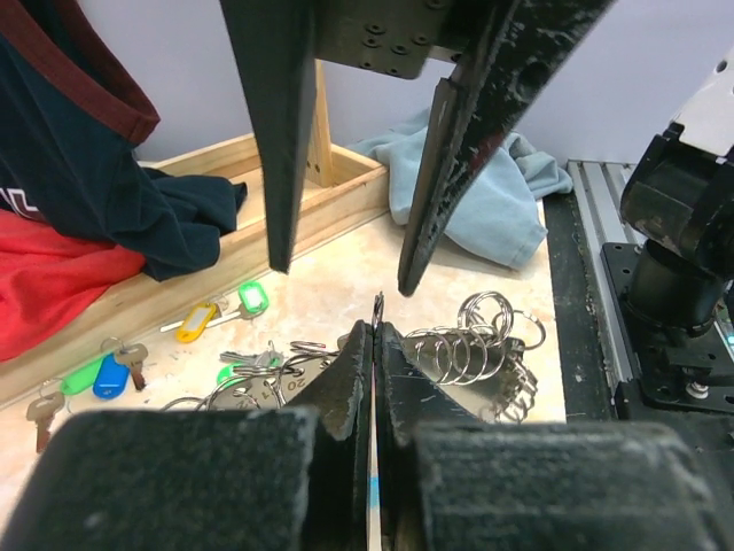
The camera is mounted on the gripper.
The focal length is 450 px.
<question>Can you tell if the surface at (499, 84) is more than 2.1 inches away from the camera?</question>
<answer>yes</answer>
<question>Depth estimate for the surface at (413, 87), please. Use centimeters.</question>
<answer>61.8</answer>
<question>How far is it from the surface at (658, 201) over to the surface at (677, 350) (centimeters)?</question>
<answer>11.9</answer>
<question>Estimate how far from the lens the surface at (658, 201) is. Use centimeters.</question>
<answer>30.0</answer>
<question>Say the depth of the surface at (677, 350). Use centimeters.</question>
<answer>33.6</answer>
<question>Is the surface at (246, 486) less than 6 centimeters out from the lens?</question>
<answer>yes</answer>
